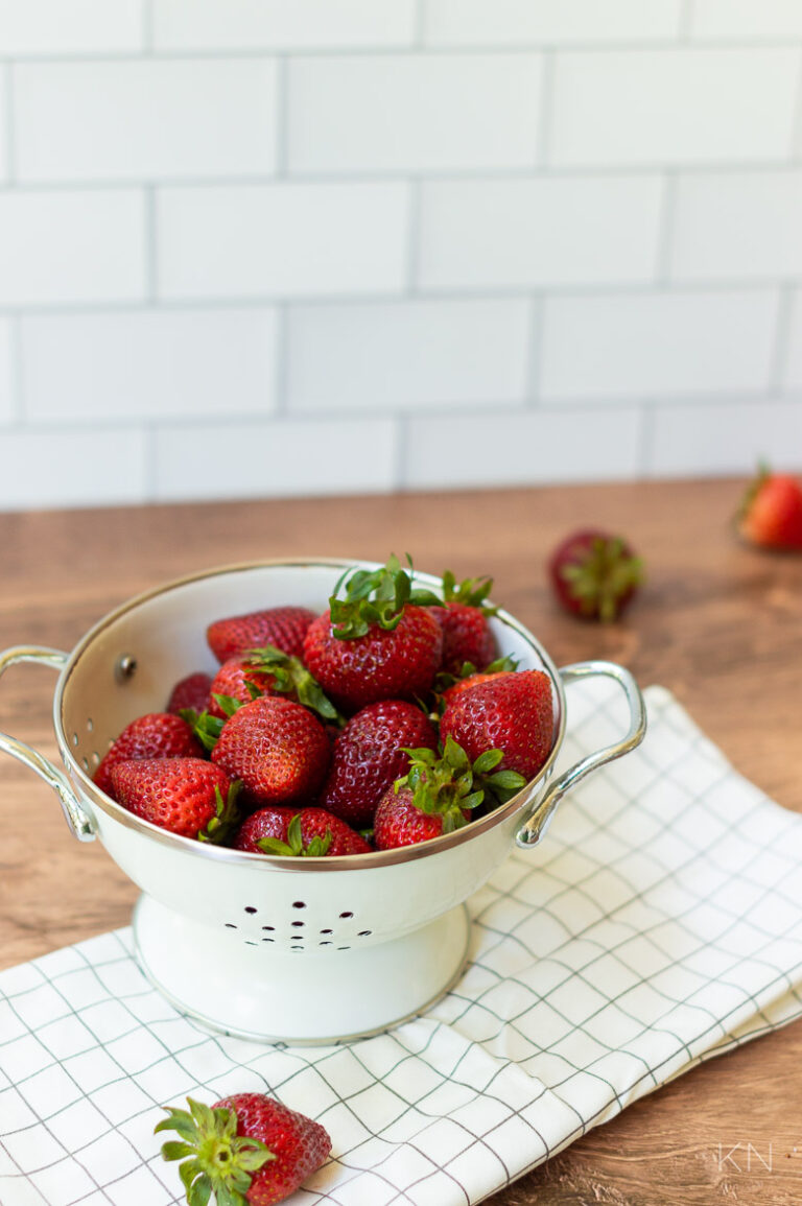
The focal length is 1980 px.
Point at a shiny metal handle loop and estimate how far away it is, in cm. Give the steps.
Pixel: (590, 760)
Edge pixels: (524, 849), (629, 674)
Size in pixels = sqrt((629 - 524)^2 + (849 - 674)^2) = 204 px
Actual size: about 6.9 cm
Distance = focal length * actual size / size in pixels = 1980 * 6.9 / 204 = 67.0 cm
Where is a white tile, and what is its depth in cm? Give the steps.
Pixel: (145, 118)
Edge pixels: (15, 123), (275, 116)
Size in pixels = sqrt((275 - 15)^2 + (123 - 116)^2) = 260 px
Actual size: about 13.2 cm
Distance = focal length * actual size / size in pixels = 1980 * 13.2 / 260 = 100.5 cm
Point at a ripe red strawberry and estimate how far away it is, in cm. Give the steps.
Pixel: (375, 640)
Edge pixels: (334, 702), (410, 578)
Size in pixels = sqrt((410 - 334)^2 + (702 - 578)^2) = 145 px
Actual size: about 5.0 cm
Distance = focal length * actual size / size in pixels = 1980 * 5.0 / 145 = 68.3 cm
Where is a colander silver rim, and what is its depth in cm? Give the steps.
Pixel: (281, 861)
Edge pixels: (53, 709), (549, 771)
Size in pixels = sqrt((549 - 53)^2 + (771 - 709)^2) = 500 px
Actual size: about 15.9 cm
Distance = focal length * actual size / size in pixels = 1980 * 15.9 / 500 = 63.0 cm
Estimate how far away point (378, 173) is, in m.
1.042
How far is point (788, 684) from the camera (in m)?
0.911
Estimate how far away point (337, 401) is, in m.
1.112
